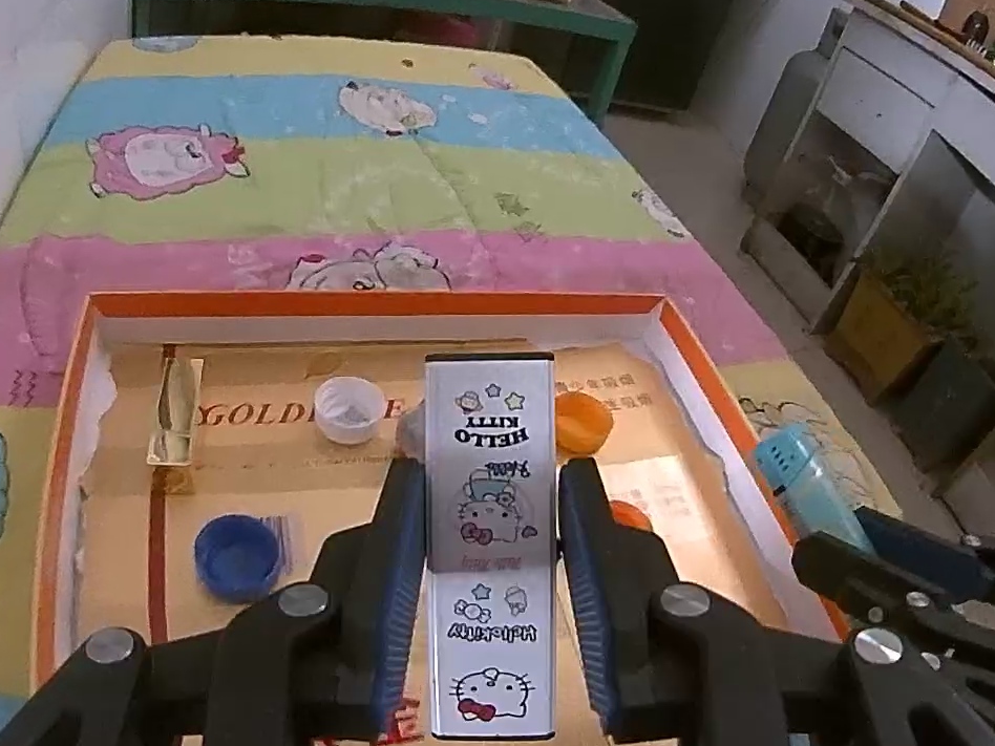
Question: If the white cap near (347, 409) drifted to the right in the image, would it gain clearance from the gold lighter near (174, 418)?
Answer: Yes

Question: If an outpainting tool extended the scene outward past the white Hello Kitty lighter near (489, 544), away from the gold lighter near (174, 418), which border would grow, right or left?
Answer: Right

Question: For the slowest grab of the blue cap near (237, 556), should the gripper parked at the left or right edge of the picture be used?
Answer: Right

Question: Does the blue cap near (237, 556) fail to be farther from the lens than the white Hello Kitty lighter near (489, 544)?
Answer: No

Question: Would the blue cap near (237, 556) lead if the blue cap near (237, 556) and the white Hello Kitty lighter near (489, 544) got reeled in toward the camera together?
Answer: No

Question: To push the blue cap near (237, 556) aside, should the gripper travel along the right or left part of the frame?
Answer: Left

